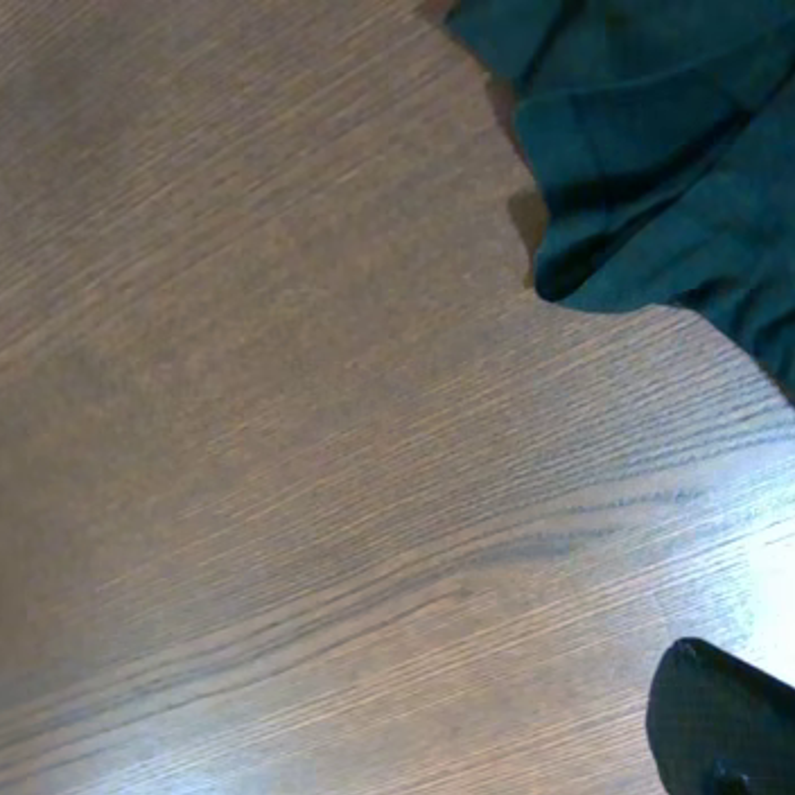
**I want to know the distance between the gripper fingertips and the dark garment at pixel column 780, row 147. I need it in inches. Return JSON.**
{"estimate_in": 9.6}

